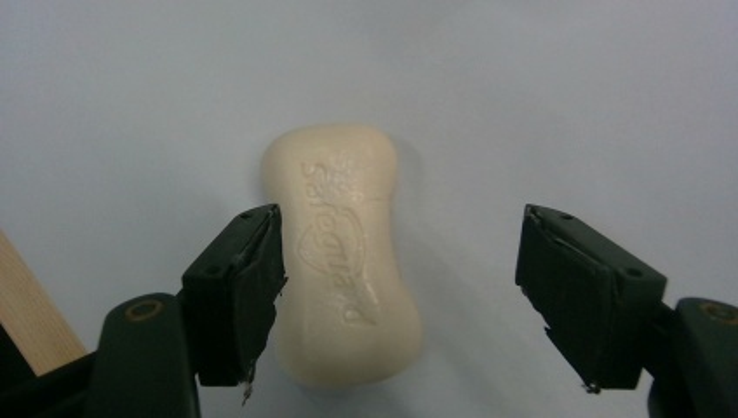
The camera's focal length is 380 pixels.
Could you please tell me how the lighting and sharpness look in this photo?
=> The lighting is rather dim and soft, and the picture is slightly grainy and not perfectly sharp.
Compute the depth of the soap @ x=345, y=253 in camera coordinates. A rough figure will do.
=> 12 cm.
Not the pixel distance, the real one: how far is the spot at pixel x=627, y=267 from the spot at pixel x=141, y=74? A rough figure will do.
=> 19 cm.
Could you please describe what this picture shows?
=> A cream-coloured bar of soap with embossed lettering lies on a plain pale surface, with two dark gripper jaws in the foreground and a strip of what looks like light wood at the left edge.
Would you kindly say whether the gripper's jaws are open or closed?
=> The jaws are open, with a wide gap between them.
